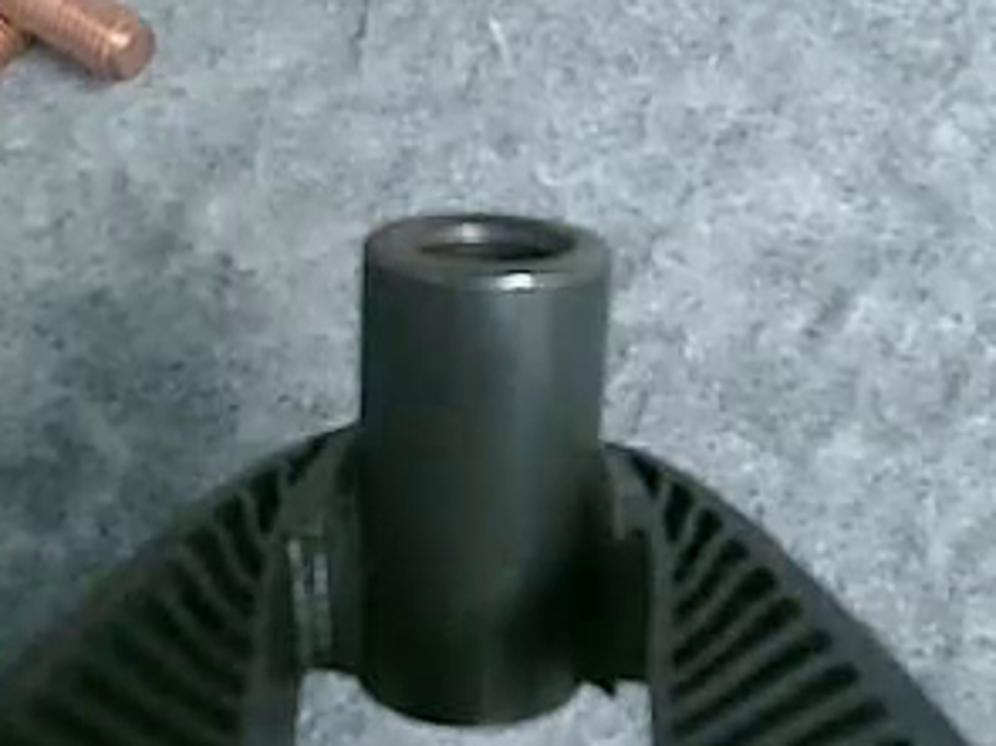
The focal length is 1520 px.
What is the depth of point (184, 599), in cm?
10.2
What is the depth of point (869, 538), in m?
0.193
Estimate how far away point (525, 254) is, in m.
0.123
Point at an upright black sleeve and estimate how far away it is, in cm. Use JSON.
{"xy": [484, 393], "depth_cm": 11.1}
